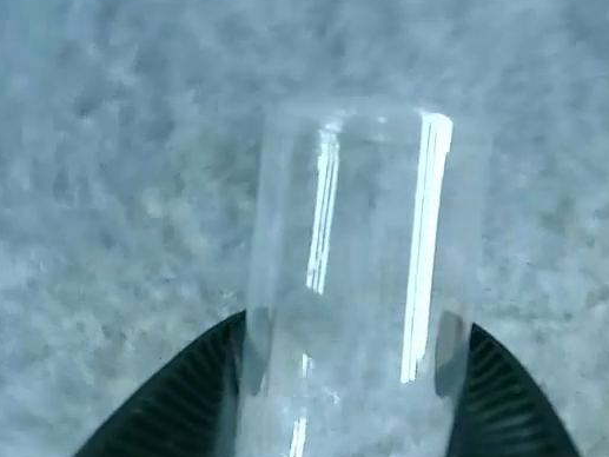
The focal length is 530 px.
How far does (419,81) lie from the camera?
12.7 centimetres

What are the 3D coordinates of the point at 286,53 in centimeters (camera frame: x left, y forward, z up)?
(0.4, 12.0, 4.0)

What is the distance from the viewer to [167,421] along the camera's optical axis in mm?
89

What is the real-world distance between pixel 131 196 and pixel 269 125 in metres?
0.035

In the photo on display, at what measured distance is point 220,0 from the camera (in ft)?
0.378

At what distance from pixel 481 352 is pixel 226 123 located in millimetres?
75

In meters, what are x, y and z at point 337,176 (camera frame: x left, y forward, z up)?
(-0.008, 0.127, 0.013)

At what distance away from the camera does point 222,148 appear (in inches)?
4.87

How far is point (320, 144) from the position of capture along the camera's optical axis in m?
0.126

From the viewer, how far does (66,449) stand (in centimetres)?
13.9

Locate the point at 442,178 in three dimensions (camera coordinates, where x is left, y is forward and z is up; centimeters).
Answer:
(-3.5, 13.4, 1.3)

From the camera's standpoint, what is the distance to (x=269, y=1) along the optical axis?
117 millimetres

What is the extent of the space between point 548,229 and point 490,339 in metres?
0.048

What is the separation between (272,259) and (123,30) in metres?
0.060

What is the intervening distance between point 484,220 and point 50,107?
0.108m

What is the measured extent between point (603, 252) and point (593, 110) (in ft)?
0.135

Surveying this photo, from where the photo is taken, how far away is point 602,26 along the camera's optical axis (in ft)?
0.427

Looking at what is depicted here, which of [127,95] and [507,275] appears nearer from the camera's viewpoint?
[127,95]

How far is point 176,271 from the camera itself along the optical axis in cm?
13.0

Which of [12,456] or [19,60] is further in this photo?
[12,456]
